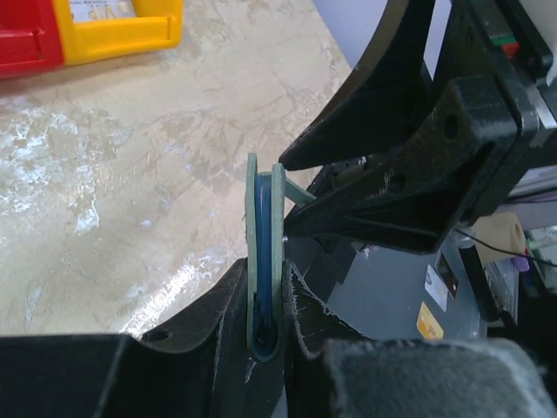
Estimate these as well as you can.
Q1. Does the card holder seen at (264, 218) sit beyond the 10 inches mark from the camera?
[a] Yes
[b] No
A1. [b] No

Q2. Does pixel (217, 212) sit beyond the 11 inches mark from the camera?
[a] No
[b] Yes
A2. [b] Yes

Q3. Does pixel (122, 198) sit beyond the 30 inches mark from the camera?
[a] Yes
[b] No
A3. [b] No

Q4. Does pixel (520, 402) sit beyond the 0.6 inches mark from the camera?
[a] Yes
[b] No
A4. [a] Yes

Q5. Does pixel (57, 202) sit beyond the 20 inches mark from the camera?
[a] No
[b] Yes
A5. [a] No

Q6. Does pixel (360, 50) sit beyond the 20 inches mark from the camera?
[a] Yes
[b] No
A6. [a] Yes

